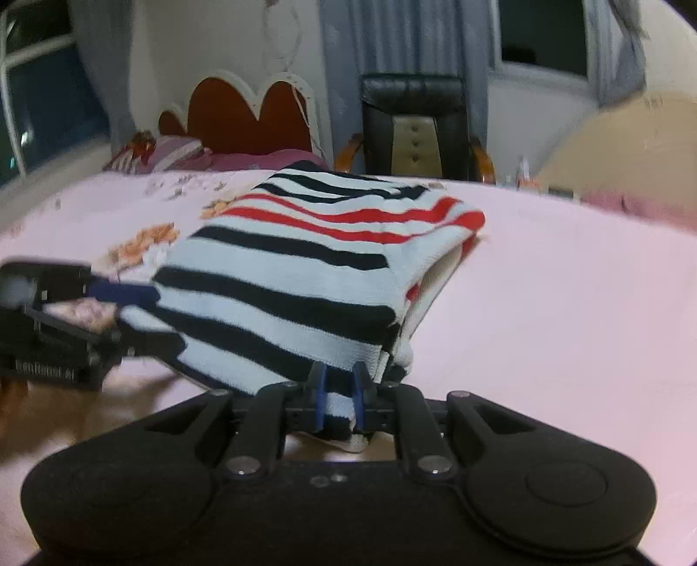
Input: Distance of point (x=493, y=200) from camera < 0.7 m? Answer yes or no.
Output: Yes
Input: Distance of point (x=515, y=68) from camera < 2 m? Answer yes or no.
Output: Yes
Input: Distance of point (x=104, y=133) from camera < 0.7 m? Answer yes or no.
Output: No
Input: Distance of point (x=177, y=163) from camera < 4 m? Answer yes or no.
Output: Yes
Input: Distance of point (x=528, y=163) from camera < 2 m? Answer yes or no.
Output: Yes
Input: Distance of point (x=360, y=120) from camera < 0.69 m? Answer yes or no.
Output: No
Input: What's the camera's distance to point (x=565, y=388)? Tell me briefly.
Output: The camera's distance to point (x=565, y=388) comes out to 0.17 m.
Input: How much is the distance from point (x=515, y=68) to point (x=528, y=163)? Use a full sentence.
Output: Taking depth into account, point (x=515, y=68) and point (x=528, y=163) are 0.47 m apart.
